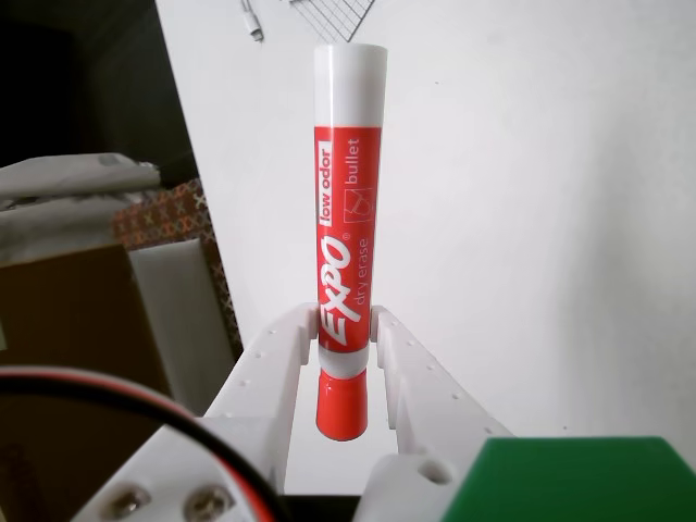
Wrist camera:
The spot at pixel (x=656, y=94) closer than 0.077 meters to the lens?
No

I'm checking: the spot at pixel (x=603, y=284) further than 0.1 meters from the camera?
Yes

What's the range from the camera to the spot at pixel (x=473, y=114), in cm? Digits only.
22.7

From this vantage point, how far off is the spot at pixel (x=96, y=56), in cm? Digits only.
154.8

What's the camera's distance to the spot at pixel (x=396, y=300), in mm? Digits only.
294

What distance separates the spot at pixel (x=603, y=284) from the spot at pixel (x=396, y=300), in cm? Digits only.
13.4

